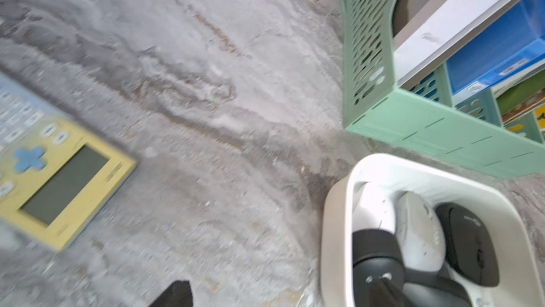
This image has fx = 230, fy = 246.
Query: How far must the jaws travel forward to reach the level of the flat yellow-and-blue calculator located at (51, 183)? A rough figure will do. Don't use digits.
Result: Nine centimetres.
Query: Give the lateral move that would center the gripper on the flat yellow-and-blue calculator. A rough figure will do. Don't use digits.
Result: Seventeen centimetres left.
